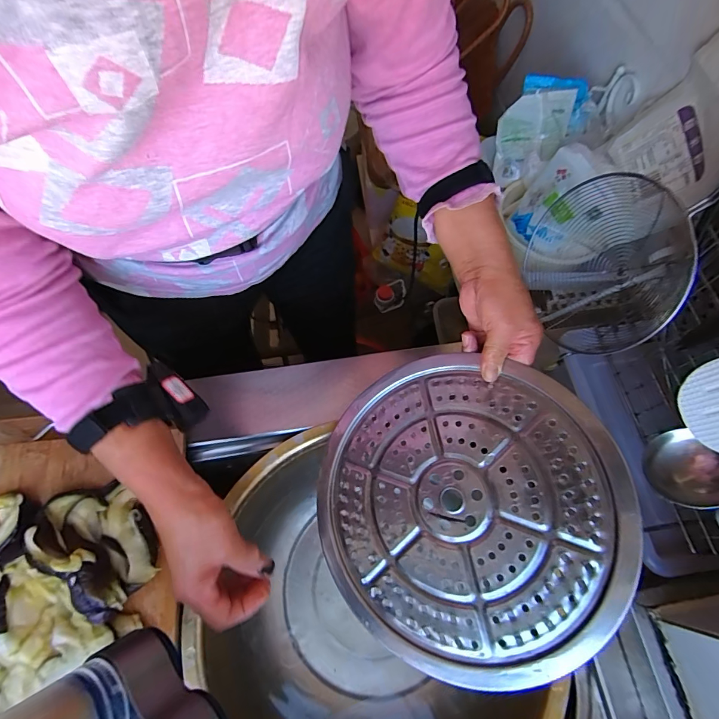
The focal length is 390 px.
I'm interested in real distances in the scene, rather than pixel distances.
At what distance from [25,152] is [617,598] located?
0.48 meters

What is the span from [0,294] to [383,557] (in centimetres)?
38.6

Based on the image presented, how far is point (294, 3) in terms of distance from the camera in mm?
203

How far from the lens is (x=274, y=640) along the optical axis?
18.69 inches

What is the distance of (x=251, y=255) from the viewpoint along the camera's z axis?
38.6 cm

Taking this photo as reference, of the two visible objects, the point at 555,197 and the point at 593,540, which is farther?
the point at 555,197

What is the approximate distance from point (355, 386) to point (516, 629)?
449 millimetres

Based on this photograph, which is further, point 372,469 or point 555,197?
point 555,197

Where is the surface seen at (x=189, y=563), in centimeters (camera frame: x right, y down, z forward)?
(-13.5, 16.2, 31.0)

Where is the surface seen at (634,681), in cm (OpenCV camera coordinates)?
(26.6, 31.1, 37.7)

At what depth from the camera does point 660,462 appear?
13.35 inches

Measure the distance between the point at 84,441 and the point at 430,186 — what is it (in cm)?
37.8

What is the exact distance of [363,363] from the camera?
0.70 m

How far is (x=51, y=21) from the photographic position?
0.514 ft

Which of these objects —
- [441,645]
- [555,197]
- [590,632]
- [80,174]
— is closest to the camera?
[80,174]

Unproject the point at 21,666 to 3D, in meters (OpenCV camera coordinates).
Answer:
(-0.297, 0.270, 0.343)

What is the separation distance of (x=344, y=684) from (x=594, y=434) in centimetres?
41.4

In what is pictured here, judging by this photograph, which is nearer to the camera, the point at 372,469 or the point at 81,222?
the point at 81,222

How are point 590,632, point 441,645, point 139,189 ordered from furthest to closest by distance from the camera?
1. point 441,645
2. point 590,632
3. point 139,189

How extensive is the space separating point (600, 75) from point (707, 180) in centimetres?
28.4

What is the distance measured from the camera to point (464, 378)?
0.40 metres

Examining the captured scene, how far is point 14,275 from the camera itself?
0.943ft

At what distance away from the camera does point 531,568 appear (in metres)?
0.33
